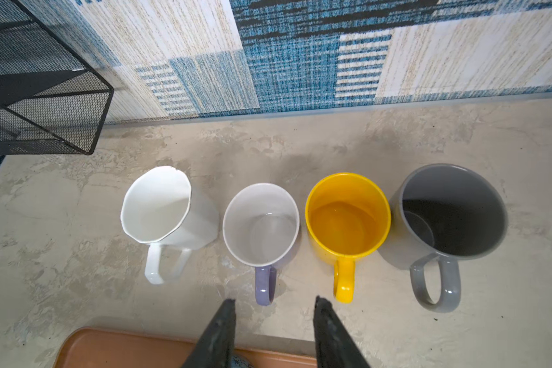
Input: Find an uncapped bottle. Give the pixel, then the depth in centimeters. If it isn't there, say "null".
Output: null
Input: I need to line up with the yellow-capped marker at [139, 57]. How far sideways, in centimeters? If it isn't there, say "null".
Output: null
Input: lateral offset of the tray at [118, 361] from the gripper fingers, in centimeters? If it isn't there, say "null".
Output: 20.4 cm left
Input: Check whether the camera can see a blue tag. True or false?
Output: false
